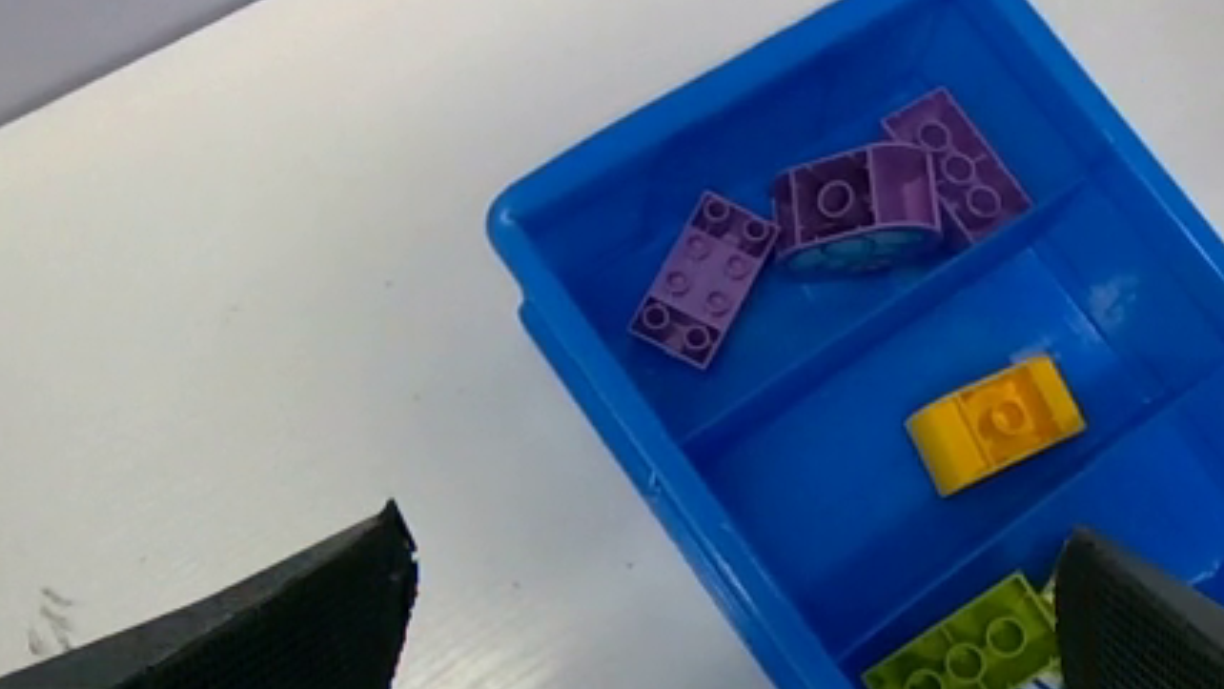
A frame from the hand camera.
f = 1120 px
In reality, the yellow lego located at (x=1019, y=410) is 3 cm wide.
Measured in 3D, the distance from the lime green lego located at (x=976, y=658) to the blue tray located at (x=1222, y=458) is 13 cm.
